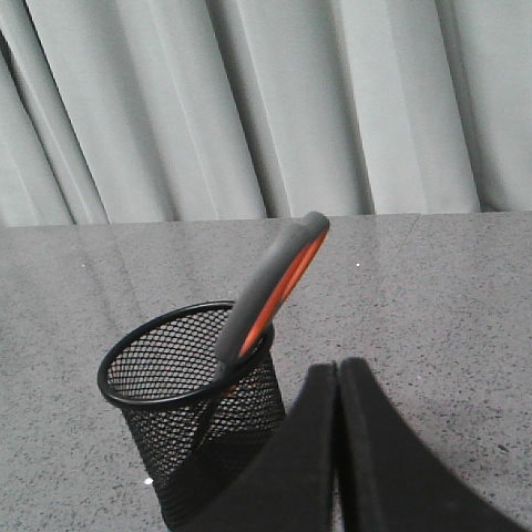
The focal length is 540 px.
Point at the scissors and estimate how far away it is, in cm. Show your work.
Pixel: (272, 290)
Edge pixels: (219, 363), (317, 213)
Size in the image = √((317 − 219)² + (363 − 213)²) = 179 px
True size ≈ 7.1 cm
Depth = focal length × true size ÷ size in the image = 540 × 7.1 ÷ 179 = 21.4 cm
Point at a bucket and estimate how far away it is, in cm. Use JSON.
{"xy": [193, 411], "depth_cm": 24.0}
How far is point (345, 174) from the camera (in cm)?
69.7
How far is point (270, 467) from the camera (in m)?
0.075
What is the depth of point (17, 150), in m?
0.815
